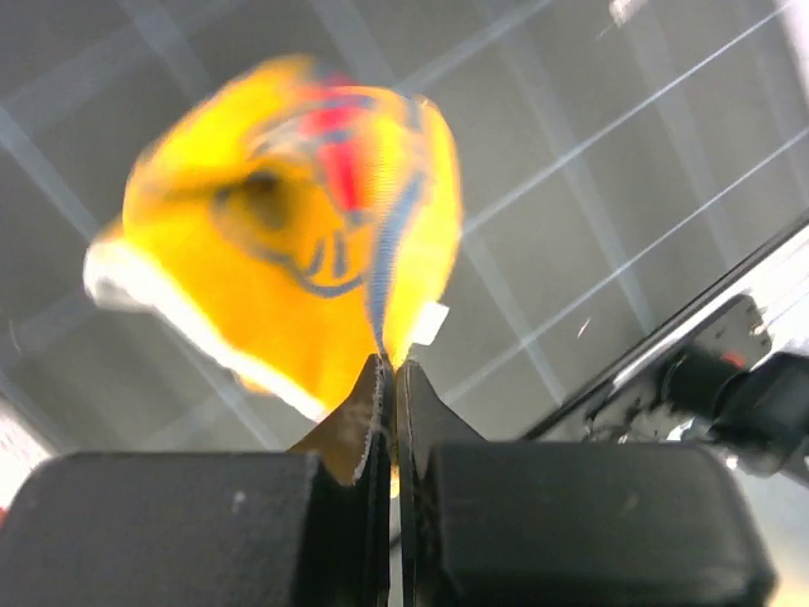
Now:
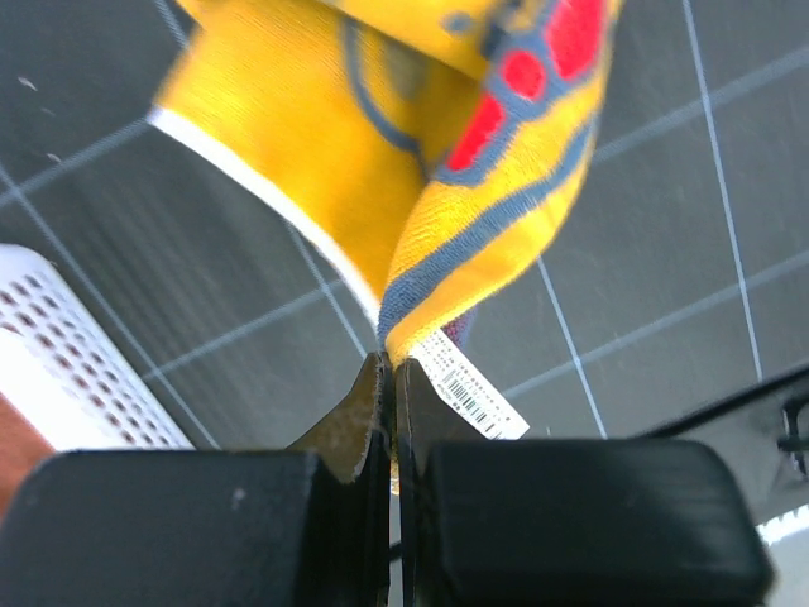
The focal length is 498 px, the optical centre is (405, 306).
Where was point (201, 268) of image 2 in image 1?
[129, 400]
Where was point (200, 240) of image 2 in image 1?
[126, 380]
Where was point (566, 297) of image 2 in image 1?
hidden
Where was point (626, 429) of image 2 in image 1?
hidden
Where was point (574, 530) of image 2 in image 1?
on the gripper
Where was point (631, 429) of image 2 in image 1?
hidden
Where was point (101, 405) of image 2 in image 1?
hidden
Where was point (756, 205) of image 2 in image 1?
[513, 286]
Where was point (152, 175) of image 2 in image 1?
[85, 341]
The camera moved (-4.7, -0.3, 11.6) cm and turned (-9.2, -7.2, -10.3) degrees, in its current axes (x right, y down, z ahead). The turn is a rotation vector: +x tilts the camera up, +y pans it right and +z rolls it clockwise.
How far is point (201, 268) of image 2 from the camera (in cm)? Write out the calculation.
Same point in image 1: (129, 400)
Lens distortion: small
Corrected for the turn = (129, 400) rotated by (9.2, 7.2, 10.3) degrees = (203, 274)
Shift in y = 274 - 268 = 6 px, too small to triangulate
Estimated depth ~ 25.1 cm
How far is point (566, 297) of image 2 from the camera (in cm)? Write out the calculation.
Same point in image 1: hidden, so can't triangulate
Estimated depth ~ 27.7 cm
